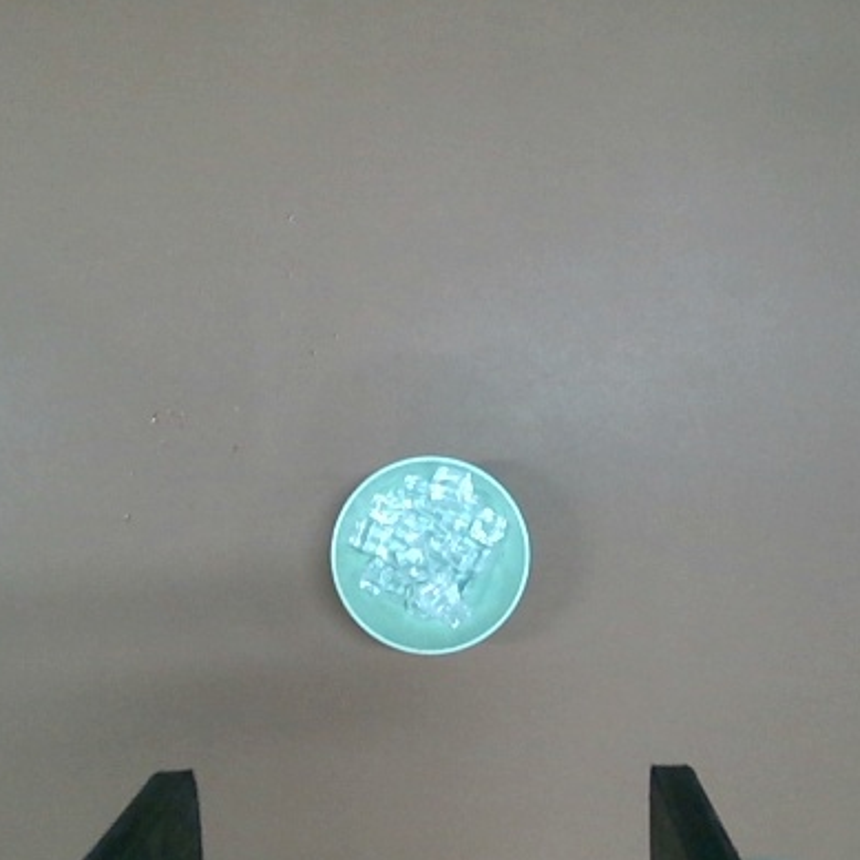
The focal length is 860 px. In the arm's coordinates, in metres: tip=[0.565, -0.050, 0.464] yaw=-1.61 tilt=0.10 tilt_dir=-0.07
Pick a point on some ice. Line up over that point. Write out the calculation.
Ice: pixel (434, 544)
Where the gripper would land: (457, 553)
Gap right in the image: about -0.016 m
Gap up in the image: about 0.006 m
Image right, in the arm's axes = (cos(yaw), sin(yaw)) = (cos(-1.61), sin(-1.61)) = (-0.039, -0.999)
Image up, in the arm's axes = (-sin(yaw), cos(yaw)) = (0.999, -0.039)
Move = gap right * image right + gap up * image up = -0.016 * (-0.039, -0.999) + 0.006 * (0.999, -0.039) = (0.007, 0.016) m
New position = tip + move = (0.565, -0.050) + (0.007, 0.016) = (0.572, -0.034) m
Distance to move = sqrt(0.007^2 + 0.016^2) = 0.017 m
Already lined up (within 0.02 m)? 0.017 < 0.02, so yes
